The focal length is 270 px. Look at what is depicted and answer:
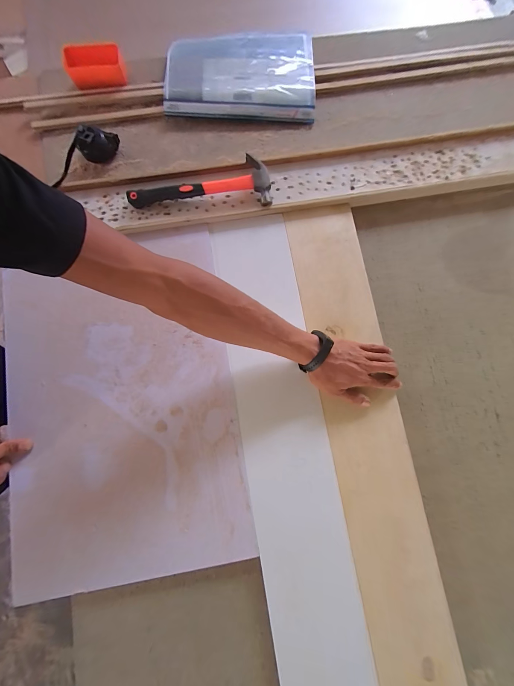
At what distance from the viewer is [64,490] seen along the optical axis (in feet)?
1.41

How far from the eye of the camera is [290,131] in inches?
22.47

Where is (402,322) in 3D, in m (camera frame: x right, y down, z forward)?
(0.280, -0.039, 0.511)

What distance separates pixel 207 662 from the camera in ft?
1.34

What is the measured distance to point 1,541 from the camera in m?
1.19

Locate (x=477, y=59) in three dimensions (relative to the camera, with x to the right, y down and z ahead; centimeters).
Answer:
(51.6, -66.5, 62.4)

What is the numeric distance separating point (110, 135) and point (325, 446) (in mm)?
707

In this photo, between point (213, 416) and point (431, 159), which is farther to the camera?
point (431, 159)

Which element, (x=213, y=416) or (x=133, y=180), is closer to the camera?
(x=213, y=416)

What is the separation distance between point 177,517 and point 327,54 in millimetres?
978

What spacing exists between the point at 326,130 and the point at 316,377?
0.54 metres

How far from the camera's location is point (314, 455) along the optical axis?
439 millimetres

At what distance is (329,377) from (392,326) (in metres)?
0.19

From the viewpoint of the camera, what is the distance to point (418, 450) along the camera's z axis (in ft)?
1.53

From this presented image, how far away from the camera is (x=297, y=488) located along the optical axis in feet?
1.40

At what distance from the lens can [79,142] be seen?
50.6 cm

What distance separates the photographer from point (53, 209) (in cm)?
22.7

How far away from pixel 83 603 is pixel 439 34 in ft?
4.45

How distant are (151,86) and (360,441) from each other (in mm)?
807

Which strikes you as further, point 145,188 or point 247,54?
point 247,54

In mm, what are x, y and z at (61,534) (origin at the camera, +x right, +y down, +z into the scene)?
(-308, 301, 419)
